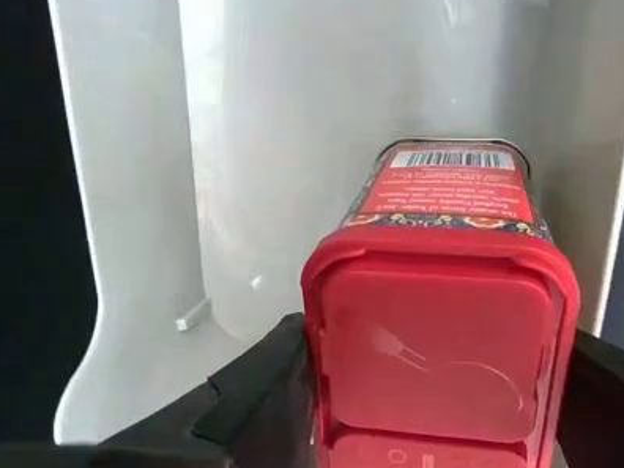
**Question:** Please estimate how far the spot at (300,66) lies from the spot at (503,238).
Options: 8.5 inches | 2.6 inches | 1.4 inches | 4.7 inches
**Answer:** 4.7 inches

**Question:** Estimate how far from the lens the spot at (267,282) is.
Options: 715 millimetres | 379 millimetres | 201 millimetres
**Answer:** 201 millimetres

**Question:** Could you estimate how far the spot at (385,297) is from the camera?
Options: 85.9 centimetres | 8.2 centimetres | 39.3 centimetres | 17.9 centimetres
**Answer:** 8.2 centimetres

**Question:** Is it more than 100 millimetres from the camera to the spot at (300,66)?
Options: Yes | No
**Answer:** Yes

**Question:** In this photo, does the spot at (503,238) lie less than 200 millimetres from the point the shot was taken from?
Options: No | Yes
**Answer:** Yes

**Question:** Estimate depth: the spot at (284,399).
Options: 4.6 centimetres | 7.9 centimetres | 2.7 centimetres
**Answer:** 7.9 centimetres

